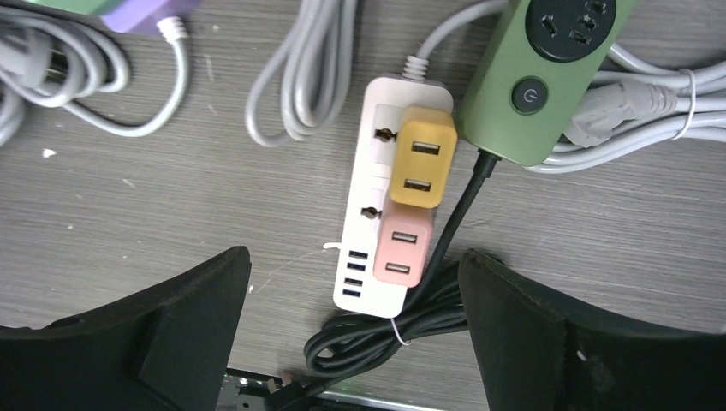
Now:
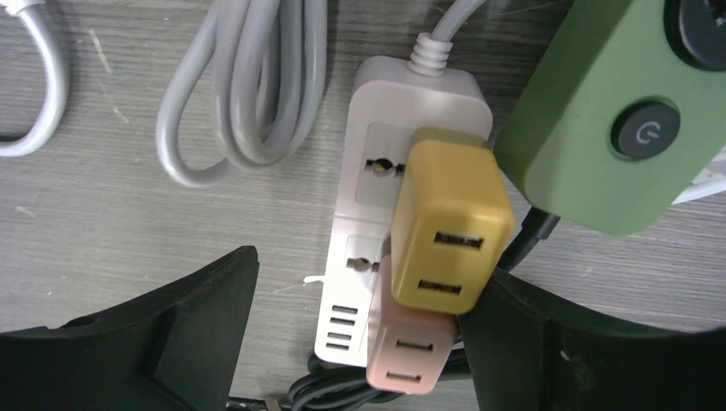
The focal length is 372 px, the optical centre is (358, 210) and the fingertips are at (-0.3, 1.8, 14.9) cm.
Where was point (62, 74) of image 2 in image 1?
[185, 79]
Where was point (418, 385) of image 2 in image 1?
[408, 276]
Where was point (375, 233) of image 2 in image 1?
[380, 186]
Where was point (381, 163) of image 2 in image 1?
[384, 132]
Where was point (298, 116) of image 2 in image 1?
[332, 101]
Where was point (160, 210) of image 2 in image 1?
[224, 182]
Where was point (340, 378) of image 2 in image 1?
[350, 329]
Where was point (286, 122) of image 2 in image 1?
[324, 106]
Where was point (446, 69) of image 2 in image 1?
[426, 78]
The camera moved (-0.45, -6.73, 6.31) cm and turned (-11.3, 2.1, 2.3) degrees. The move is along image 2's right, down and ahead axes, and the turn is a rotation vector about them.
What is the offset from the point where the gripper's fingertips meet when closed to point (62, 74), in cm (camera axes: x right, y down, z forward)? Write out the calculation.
Match in image 1: (185, 79)
Lens distortion: small
Corrected for the turn = (185, 79) rotated by (11.3, -2.1, -2.3) degrees = (143, -6)
Parallax in x = 143 - 62 = 81 px
Pixels from centre = 143 - 358 = -215 px
Depth = (focal length * move right - pixels from centre * move ahead) / parallax = (372 * (-0.45) - (-215) * 6.31) / 81 = (-167.4 - (-1356.65)) / 81 = 1189.25 / 81 = 14.7 cm
Right of the camera ~ -11.9 cm
Down from the camera ~ -5.5 cm
From the fingertips = (right, down, depth) - fingertips = (-11.9, -5.5, 14.7) - (-0.3, 1.8, 14.9) = (-11.6, -7.3, -0.2) cm
If I closed now, would that point be between the fingertips? no
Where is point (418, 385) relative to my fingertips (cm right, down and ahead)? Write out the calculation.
Match in image 1: (408, 276)
Lens distortion: small
Corrected for the turn = (408, 276) rotated by (11.3, -2.1, -2.3) degrees = (395, 200)
Parallax in y = 200 - 385 = -185 px
Pixels from centre = 200 - 210 = -10 px
Depth = (focal length * move down - pixels from centre * move ahead) / parallax = (372 * (-6.73) - (-10) * 6.31) / (-185) = (-2503.56 - (-63.1)) / (-185) = -2440.46 / (-185) = 13.2 cm
Right of the camera = (x - centre x) * depth / focal length = (418 - 358) * 13.2 / 372 = 2.1 cm
Down from the camera = (y - centre y) * depth / focal length = (385 - 210) * 13.2 / 372 = 6.2 cm
From the fingertips = (right, down, depth) - fingertips = (2.1, 6.2, 13.2) - (-0.3, 1.8, 14.9) = (2.4, 4.4, -1.7) cm
If I closed now, would that point be between the fingertips? maybe
